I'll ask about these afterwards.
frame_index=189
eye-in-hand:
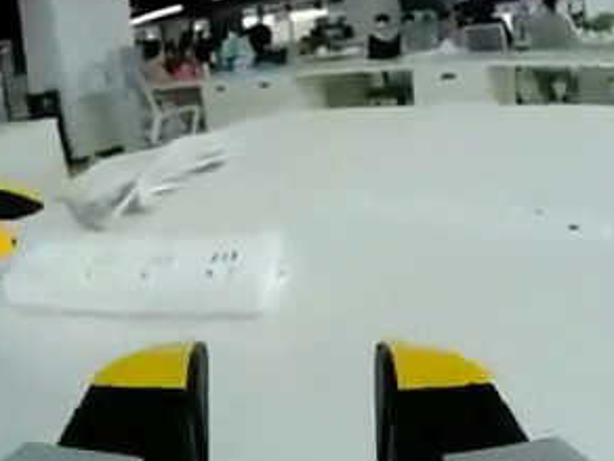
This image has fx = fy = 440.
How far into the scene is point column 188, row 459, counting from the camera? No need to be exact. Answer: Roughly 7 centimeters
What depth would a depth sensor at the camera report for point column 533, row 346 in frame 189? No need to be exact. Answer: Roughly 20 centimeters
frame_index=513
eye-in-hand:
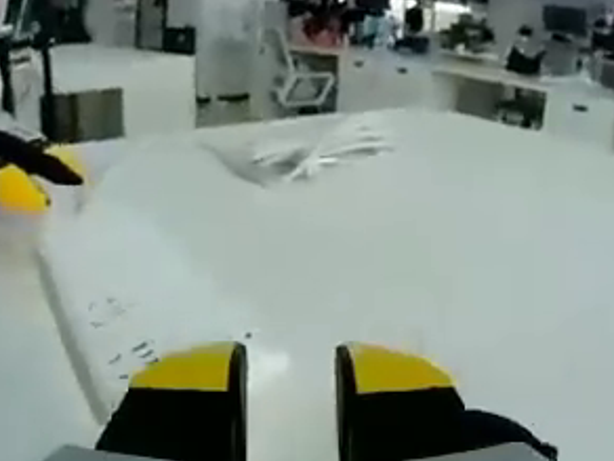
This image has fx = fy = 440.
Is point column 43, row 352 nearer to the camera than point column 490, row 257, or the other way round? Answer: Point column 43, row 352
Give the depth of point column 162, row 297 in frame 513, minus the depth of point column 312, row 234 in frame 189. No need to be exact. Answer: -12 centimeters
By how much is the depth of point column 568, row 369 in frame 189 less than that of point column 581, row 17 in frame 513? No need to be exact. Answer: 385 centimeters
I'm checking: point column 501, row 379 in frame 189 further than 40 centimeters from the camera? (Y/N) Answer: N
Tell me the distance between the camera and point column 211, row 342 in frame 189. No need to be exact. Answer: Roughly 25 centimeters
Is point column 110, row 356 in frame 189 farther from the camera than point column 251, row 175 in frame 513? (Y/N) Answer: N
